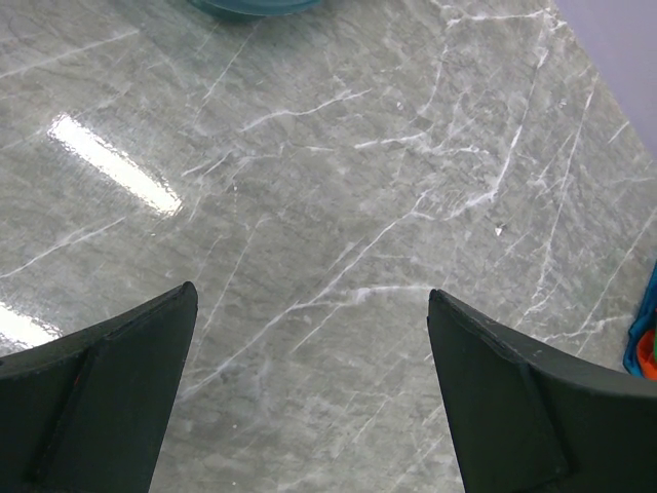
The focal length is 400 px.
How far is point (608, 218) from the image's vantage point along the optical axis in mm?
539

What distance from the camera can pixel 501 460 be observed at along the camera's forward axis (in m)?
0.087

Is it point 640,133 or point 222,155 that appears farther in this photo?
point 640,133

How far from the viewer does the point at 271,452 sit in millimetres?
320

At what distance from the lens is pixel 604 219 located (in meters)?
0.535

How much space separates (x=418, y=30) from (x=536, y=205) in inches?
9.45

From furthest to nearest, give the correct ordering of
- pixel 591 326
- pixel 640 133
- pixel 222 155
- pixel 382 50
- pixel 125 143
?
pixel 640 133 → pixel 591 326 → pixel 382 50 → pixel 222 155 → pixel 125 143

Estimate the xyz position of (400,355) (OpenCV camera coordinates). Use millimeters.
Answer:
(70, 101, 379)

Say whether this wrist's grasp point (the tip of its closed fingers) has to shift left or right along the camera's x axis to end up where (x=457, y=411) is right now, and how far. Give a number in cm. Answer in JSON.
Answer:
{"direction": "right", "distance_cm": 4.4}

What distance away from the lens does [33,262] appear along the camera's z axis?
248mm

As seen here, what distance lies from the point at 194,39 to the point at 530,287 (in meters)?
0.424

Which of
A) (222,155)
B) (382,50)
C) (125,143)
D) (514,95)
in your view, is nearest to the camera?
(125,143)

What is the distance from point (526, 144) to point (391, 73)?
0.196 metres

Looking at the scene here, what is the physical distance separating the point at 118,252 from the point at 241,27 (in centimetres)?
19.3

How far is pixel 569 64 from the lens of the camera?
0.499 metres

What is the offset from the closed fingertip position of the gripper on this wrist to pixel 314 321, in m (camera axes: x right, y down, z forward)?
(-0.004, 0.043, 0.188)

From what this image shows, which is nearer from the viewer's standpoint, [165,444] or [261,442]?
[165,444]

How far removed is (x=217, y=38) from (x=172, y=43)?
0.109 feet

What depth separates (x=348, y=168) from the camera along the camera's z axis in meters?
0.353

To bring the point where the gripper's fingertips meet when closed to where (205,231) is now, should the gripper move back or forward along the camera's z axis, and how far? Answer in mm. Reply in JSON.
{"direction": "forward", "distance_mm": 147}

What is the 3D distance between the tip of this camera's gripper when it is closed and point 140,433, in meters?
0.069

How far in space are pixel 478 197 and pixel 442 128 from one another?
0.083 metres

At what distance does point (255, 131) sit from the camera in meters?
0.314

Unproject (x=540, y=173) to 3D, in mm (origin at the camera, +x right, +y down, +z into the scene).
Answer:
(253, -90, 473)

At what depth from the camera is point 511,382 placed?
82mm

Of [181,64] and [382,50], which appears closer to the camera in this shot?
[181,64]

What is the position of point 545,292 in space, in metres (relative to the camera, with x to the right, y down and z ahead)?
(0.262, 0.052, 0.477)
